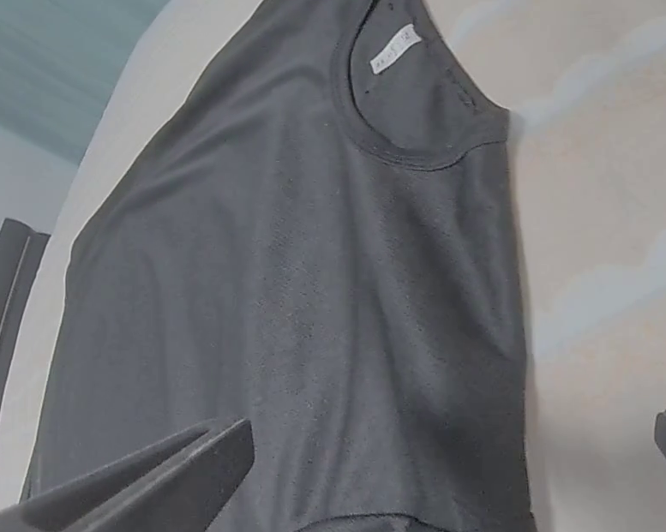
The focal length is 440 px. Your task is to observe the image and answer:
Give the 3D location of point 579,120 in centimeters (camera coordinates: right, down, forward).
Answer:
(8.4, -5.0, 13.1)

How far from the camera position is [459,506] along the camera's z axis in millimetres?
118

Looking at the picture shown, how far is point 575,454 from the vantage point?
10.4 cm

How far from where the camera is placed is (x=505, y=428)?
117 mm

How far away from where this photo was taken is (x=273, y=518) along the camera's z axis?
17.6cm

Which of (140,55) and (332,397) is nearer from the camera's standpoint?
(332,397)

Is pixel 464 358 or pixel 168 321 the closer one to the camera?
pixel 464 358

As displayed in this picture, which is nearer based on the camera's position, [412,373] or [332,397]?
[412,373]

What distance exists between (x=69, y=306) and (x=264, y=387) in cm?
46.8

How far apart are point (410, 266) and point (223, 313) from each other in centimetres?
13.0

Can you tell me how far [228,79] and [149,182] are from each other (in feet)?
0.484

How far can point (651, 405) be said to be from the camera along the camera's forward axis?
3.62 inches

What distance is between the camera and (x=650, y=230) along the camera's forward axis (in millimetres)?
104

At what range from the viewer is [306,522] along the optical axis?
0.161 m

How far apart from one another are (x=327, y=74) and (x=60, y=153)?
2.776 meters

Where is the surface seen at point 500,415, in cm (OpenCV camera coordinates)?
(4.6, 4.4, 11.9)

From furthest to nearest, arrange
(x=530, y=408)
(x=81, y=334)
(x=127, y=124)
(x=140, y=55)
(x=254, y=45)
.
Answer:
(x=140, y=55)
(x=127, y=124)
(x=81, y=334)
(x=254, y=45)
(x=530, y=408)

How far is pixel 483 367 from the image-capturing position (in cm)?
12.7

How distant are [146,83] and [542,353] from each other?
90.5cm

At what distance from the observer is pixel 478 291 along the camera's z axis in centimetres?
14.0

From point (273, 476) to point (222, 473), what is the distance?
0.328 ft

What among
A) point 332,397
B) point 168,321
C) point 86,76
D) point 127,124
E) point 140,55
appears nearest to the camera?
point 332,397

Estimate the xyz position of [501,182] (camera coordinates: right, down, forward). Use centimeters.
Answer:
(6.0, -2.9, 14.7)
